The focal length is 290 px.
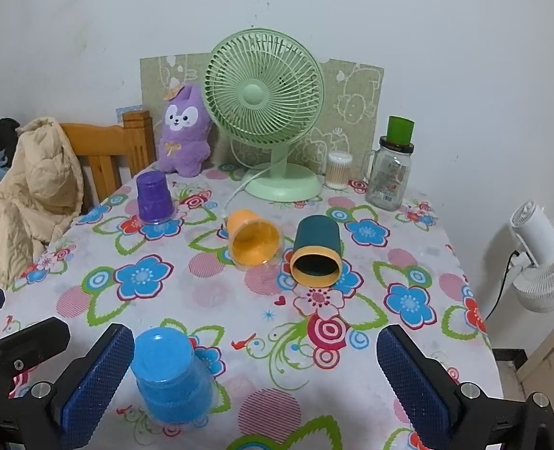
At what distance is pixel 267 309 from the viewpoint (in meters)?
0.346

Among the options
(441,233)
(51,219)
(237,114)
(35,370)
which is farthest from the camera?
(51,219)

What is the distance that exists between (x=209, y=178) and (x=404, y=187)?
42.9cm

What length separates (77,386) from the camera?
0.060 m

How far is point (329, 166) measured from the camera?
2.081ft

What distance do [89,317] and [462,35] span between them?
2.905 feet

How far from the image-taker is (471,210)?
0.686 m

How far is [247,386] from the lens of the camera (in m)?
0.256

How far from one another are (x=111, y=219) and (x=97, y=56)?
1.712ft

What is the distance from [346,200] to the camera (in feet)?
1.986

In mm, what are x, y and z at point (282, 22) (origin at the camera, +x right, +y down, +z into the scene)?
(20, -454, 544)

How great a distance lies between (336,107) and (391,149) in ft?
0.597

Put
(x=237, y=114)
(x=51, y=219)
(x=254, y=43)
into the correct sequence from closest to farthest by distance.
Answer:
(x=254, y=43)
(x=237, y=114)
(x=51, y=219)

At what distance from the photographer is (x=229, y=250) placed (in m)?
0.383

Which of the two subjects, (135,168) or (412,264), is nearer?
(412,264)

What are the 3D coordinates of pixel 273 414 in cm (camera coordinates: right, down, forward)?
(0.0, 17.5, 23.2)

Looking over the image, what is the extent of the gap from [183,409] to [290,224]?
0.361m

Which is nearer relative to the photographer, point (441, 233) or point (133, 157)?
point (441, 233)

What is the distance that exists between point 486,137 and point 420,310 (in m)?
0.530

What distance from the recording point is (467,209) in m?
0.689

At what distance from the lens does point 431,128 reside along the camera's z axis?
0.611m

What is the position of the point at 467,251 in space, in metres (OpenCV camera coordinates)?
(0.579, 0.071, 0.749)

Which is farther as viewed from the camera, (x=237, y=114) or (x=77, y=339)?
(x=237, y=114)
